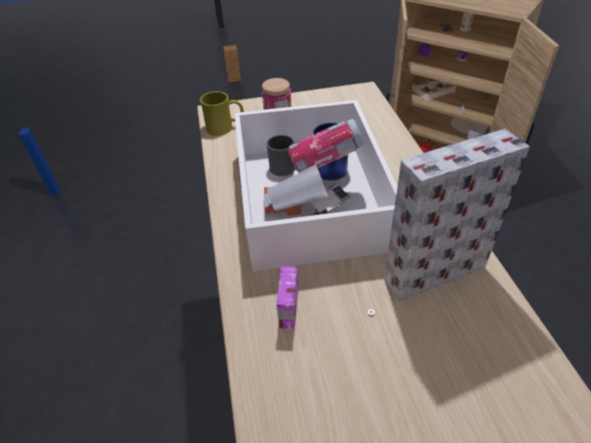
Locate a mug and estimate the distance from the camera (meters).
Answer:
(281, 157), 1.100 meters

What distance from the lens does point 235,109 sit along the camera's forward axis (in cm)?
137.9

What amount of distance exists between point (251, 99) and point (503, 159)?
0.880 meters

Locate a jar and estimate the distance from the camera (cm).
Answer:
(326, 146), 97.5 cm

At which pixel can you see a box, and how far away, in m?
(288, 297), 0.793 m

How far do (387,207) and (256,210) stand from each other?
1.040 ft

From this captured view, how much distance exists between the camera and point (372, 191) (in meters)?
1.076

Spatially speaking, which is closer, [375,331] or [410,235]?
[410,235]

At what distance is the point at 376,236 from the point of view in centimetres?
91.2

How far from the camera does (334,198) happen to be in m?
1.041

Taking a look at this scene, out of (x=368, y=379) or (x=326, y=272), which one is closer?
(x=368, y=379)

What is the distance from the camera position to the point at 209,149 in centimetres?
123.6

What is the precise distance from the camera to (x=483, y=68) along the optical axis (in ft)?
7.529

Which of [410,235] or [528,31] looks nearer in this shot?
[410,235]

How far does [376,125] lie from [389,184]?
40.5 centimetres

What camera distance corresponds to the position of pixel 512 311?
0.836 m

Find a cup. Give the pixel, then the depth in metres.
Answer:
(297, 190), 0.961 metres

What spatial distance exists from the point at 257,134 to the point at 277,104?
0.122 metres

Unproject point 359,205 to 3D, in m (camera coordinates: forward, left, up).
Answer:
(1.052, -0.143, 0.036)

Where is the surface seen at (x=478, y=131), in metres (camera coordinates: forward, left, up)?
(2.399, -0.941, 0.463)

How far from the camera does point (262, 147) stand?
1199 millimetres
